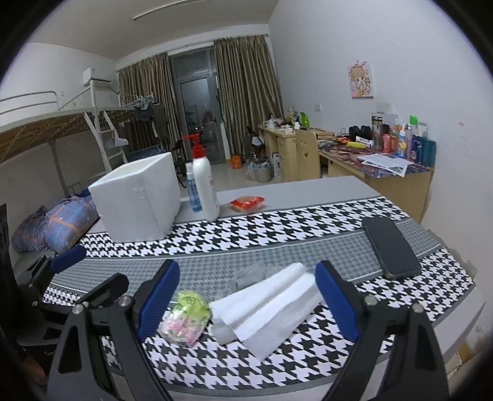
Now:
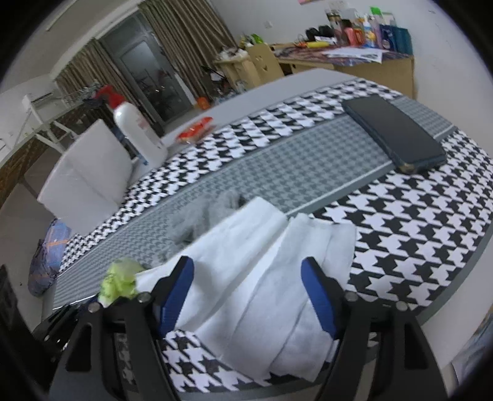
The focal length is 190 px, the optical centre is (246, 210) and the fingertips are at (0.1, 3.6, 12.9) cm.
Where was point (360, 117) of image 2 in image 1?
[370, 234]
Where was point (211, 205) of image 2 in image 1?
[268, 273]
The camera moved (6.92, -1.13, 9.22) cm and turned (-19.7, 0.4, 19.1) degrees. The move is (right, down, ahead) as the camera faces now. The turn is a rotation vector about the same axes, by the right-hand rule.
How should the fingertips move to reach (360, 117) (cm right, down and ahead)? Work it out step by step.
Same point in image 1: (370, 234)
Lens distortion: too large to triangulate
Depth by eye: about 18.5 cm
Right of the camera: about 14.2 cm
Down from the camera: about -11.7 cm
Offset = (right, down, depth) - fingertips = (14.2, -11.7, 18.5) - (0.1, 3.6, 12.9) = (14.1, -15.3, 5.6) cm
Between the fingers? no
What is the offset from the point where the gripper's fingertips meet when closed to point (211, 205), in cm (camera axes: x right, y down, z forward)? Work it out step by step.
Same point in image 1: (268, 273)
Lens distortion: small
Corrected for the turn = (268, 273) rotated by (19.7, -0.4, -19.1) degrees = (274, 197)
Shift in x = 274 - 211 = 63 px
Pixels from centre = 274 - 246 = 28 px
Depth = (focal length * move right - pixels from centre * move ahead) / shift = (190 * 6.92 - 28 * 9.22) / 63 = (1314.8 - 258.16) / 63 = 1056.64 / 63 = 16.8 cm
Right of the camera = (x - centre x) * depth / focal length = (211 - 246) * 16.8 / 190 = -3.1 cm
Down from the camera = (y - centre y) * depth / focal length = (205 - 210) * 16.8 / 190 = -0.4 cm
Offset = (right, down, depth) - fingertips = (-3.1, -0.4, 16.8) - (0.1, 3.6, 12.9) = (-3.2, -4.0, 3.9) cm
Between the fingers? no
